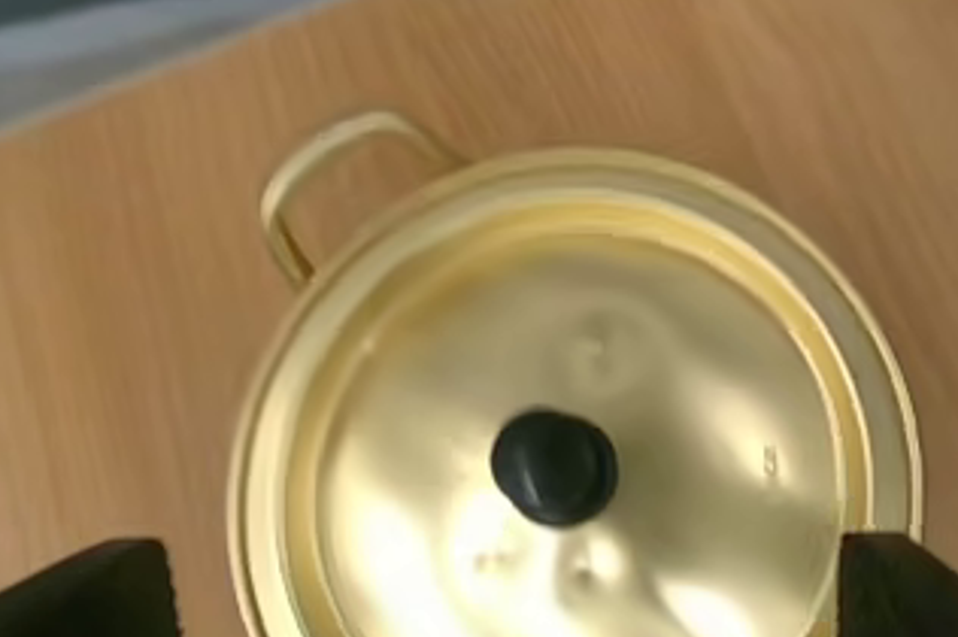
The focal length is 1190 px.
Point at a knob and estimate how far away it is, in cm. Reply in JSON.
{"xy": [556, 465], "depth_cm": 26.8}
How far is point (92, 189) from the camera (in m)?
0.412
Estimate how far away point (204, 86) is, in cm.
41.6
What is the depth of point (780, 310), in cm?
30.1
